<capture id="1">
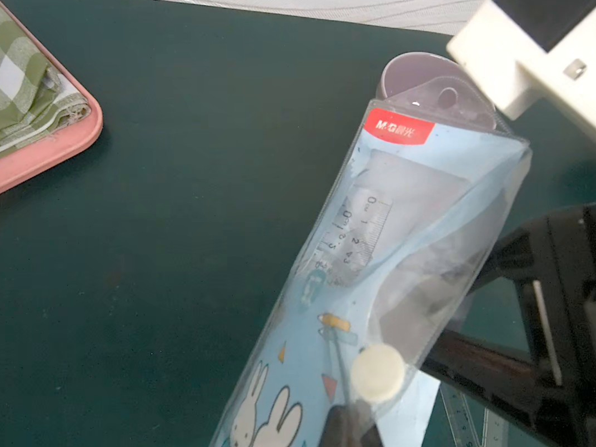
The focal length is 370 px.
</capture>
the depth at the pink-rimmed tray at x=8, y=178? 287 mm
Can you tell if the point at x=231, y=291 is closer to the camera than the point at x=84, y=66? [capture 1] Yes
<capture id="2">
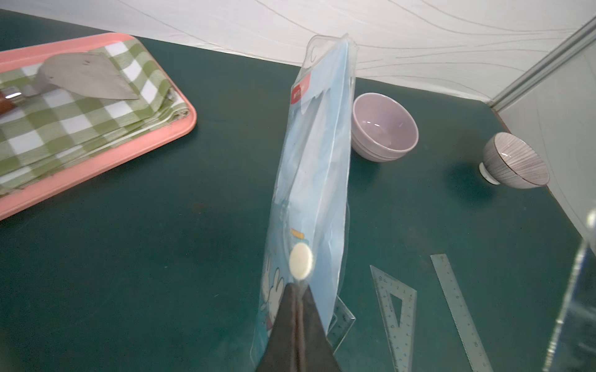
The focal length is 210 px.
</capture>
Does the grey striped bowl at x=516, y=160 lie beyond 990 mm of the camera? No
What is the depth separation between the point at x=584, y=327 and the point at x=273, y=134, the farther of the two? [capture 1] 260 mm
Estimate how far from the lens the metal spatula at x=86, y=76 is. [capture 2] 271 mm
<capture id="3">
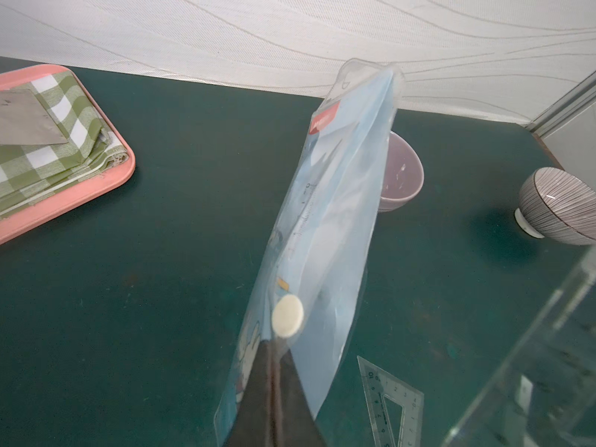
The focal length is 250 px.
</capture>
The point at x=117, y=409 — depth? 183 mm
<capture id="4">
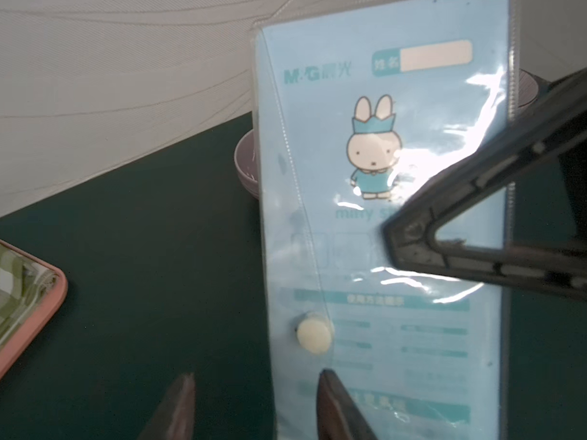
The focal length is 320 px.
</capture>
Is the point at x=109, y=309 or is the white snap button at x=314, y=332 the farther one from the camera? The point at x=109, y=309
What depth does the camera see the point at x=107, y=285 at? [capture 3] 217 mm
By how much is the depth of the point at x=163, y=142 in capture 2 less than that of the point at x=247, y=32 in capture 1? 147 mm
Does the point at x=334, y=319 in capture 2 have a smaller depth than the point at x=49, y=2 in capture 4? Yes
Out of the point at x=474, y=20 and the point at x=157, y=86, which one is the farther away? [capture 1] The point at x=157, y=86
